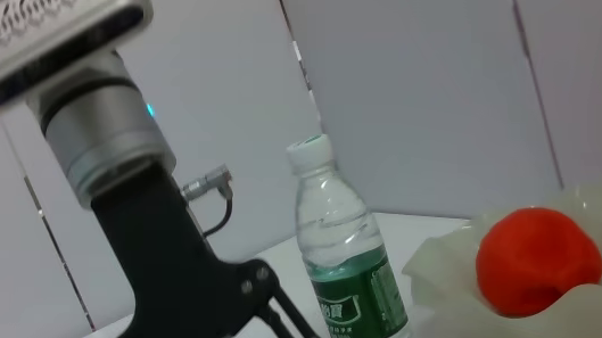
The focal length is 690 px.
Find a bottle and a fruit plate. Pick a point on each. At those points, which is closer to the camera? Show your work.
Bottle: at (337, 229), depth ≈ 47.8 cm
Fruit plate: at (579, 323), depth ≈ 41.5 cm
Compare the depths: 41.5 < 47.8
Closer to the camera: fruit plate
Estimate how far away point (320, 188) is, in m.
0.481
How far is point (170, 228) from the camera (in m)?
0.347
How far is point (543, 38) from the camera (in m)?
0.595
